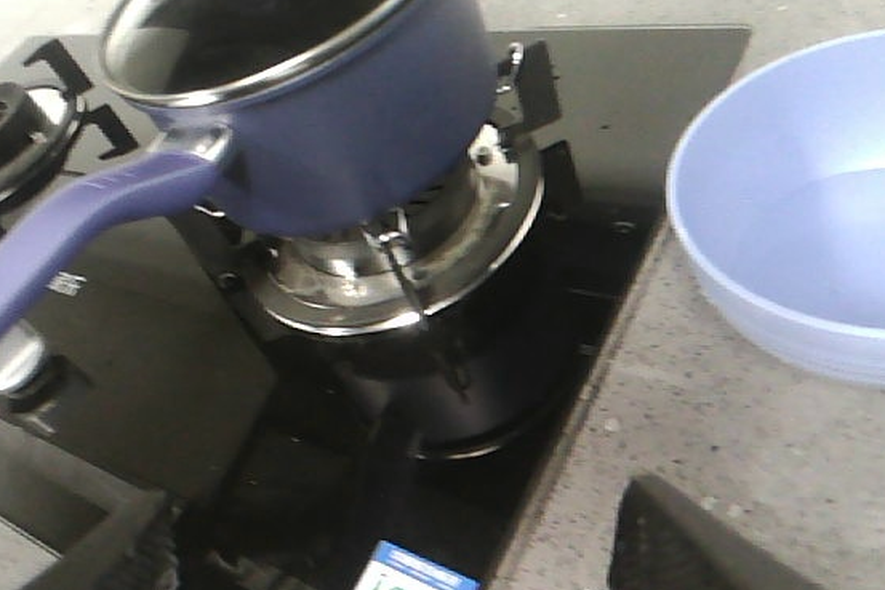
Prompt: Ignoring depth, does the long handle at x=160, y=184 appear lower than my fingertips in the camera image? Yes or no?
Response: No

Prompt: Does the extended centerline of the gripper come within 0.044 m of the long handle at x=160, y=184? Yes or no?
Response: No

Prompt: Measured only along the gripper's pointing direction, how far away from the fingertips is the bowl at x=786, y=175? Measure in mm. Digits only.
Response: 238

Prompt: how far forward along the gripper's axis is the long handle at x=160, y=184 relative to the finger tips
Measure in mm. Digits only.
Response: 194

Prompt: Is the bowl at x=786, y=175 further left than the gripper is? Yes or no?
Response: No

